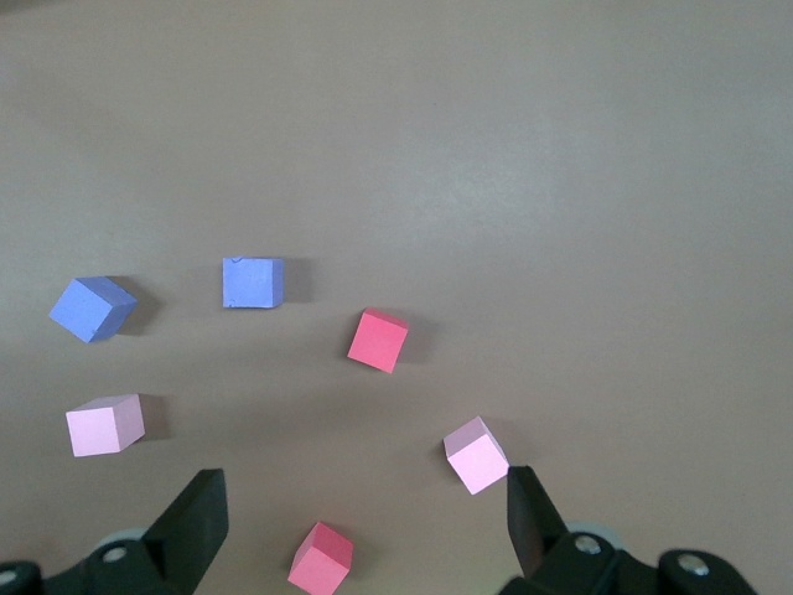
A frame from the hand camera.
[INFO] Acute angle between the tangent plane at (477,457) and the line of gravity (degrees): 87
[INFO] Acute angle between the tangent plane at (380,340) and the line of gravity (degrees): 89
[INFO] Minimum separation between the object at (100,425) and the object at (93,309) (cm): 7.8
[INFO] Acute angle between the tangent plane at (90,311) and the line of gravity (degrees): 89
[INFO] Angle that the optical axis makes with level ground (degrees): 84
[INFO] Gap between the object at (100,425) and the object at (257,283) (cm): 19.1
